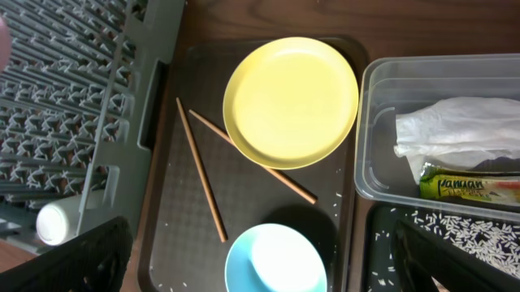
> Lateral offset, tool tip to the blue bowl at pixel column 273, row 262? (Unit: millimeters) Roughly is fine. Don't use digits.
nineteen millimetres to the right
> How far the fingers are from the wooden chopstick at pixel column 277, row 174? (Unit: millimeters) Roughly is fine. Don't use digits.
two hundred sixty-six millimetres
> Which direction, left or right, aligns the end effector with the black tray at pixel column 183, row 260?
left
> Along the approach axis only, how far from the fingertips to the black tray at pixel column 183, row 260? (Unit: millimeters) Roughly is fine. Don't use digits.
two hundred eight millimetres
